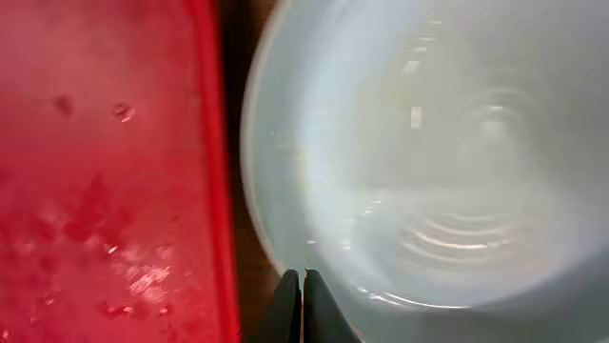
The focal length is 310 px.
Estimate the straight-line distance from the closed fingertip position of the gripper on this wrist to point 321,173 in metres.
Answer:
0.050

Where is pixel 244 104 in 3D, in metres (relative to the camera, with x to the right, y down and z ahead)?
(-0.024, -0.027, 0.127)

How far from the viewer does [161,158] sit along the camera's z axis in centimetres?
13.8

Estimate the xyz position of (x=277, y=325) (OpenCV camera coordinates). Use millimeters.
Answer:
(-5, 31, 61)

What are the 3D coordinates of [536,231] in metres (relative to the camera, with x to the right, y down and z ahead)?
(0.105, 0.027, 0.137)

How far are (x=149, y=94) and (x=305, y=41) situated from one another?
70 mm

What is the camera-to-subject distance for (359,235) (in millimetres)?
139

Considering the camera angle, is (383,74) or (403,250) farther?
(403,250)

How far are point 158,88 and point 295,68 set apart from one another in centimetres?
6.0

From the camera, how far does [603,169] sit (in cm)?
12.5

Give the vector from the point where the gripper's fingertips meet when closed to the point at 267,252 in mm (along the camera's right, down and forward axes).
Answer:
(-15, 1, 42)

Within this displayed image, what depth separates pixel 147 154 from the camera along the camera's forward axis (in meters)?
0.138

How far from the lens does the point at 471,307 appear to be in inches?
5.89

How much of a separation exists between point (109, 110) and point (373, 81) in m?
0.113

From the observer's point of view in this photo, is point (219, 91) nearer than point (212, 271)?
Yes

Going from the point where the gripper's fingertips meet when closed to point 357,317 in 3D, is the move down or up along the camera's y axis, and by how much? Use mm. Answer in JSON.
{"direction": "down", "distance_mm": 36}

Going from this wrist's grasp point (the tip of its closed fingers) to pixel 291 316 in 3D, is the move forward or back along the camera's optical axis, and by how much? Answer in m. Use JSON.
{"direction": "back", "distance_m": 0.030}

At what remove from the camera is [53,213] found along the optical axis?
0.146 m

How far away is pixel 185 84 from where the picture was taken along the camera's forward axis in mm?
130

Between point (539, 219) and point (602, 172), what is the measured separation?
30mm

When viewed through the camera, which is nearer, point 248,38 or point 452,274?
point 248,38

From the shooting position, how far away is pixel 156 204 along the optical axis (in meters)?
0.143

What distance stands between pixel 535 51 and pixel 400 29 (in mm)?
52

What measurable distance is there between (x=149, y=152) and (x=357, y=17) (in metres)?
0.104

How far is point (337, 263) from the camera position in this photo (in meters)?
0.143
